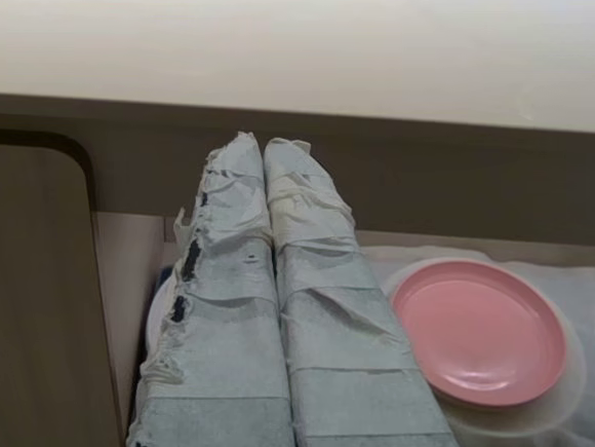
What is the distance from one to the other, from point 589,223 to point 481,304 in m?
0.389

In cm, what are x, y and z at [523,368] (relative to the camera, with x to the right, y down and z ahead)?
(25.2, 16.5, 81.6)

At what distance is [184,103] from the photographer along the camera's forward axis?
1.352 feet

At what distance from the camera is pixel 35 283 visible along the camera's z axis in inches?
20.05

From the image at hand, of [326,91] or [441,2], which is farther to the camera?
[441,2]

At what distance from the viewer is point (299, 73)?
0.450 m

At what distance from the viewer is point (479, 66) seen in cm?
48.0

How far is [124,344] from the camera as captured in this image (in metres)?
0.652

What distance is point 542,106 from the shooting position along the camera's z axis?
1.486 feet

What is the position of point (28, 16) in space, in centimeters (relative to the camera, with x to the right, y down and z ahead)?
(-19.8, -15.1, 46.8)

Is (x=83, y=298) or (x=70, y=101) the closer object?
(x=70, y=101)

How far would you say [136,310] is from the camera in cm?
70.9

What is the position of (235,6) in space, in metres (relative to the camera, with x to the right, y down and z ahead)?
(-0.049, -0.166, 0.509)

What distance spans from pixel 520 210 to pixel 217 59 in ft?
0.760

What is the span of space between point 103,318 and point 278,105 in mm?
243

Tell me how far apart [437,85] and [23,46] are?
11.01 inches

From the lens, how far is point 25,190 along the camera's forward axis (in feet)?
1.456

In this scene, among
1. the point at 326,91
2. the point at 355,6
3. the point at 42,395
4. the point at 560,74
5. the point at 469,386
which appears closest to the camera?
the point at 326,91

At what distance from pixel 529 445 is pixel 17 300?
565 millimetres

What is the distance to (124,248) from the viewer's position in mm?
601

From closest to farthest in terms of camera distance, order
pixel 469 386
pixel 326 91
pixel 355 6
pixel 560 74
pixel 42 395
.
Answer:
1. pixel 326 91
2. pixel 560 74
3. pixel 355 6
4. pixel 42 395
5. pixel 469 386

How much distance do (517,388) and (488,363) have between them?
0.043m

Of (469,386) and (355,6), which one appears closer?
(355,6)
